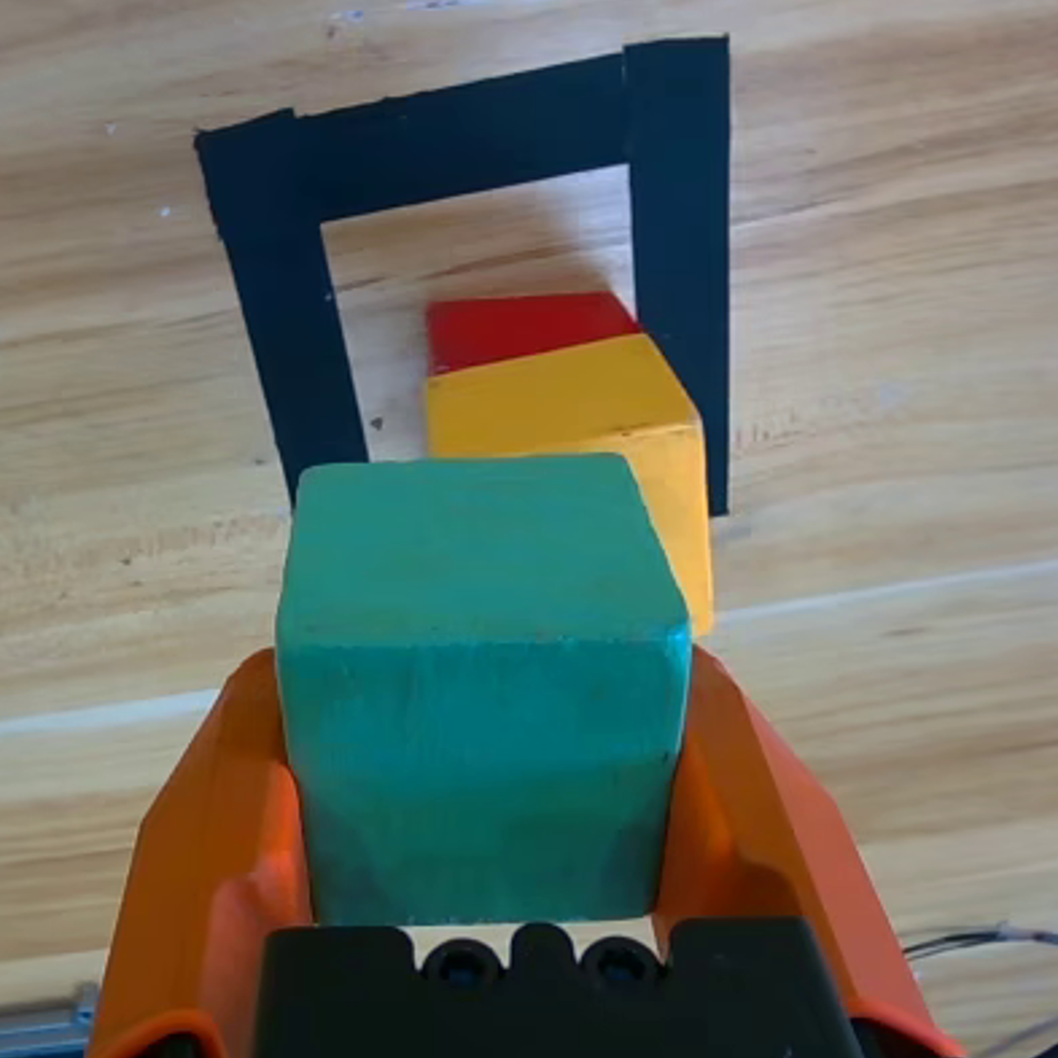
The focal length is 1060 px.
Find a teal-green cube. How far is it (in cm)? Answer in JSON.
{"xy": [488, 642], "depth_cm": 10.4}
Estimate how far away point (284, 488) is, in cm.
24.6
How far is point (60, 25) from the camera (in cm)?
19.3
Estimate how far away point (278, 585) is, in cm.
26.0
